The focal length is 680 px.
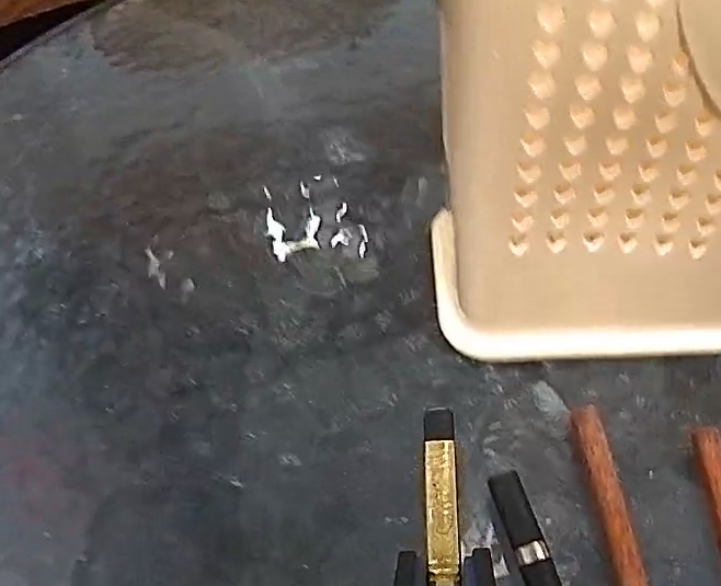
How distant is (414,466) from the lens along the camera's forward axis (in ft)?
0.514

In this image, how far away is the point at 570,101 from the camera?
0.121 meters

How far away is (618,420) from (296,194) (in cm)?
13.5

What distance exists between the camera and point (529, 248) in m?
0.152

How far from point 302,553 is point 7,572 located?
7.9cm

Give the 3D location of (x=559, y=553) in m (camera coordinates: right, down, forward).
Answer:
(0.044, 0.058, 0.137)

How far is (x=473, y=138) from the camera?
132mm

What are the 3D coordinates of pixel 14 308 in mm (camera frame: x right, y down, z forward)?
(-120, 1, 211)

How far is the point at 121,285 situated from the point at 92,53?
22.2 centimetres

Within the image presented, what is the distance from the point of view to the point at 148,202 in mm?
244

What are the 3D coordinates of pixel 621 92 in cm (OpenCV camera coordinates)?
(4.8, -4.0, 11.8)

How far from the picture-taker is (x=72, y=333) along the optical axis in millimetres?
200

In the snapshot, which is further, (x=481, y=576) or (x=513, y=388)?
(x=513, y=388)

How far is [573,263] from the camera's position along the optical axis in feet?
0.510

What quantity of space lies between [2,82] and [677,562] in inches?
16.39

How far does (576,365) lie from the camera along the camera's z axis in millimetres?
174

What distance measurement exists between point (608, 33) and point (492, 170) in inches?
1.52

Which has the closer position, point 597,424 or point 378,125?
point 597,424

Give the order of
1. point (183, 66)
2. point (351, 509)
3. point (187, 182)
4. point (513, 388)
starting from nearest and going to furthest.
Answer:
point (351, 509), point (513, 388), point (187, 182), point (183, 66)

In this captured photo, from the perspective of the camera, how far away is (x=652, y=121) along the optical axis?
0.122 meters

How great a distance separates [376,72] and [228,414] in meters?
0.191

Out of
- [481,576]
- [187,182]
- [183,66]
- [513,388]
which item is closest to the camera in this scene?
[481,576]

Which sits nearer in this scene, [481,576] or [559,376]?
[481,576]
